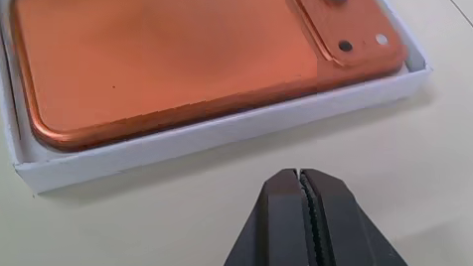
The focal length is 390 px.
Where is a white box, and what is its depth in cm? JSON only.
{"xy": [47, 170], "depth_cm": 13.7}
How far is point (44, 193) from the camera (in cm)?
14.6
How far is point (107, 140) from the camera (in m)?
0.147
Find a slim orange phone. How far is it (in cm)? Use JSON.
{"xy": [111, 76], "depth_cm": 15.3}
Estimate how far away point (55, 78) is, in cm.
14.9
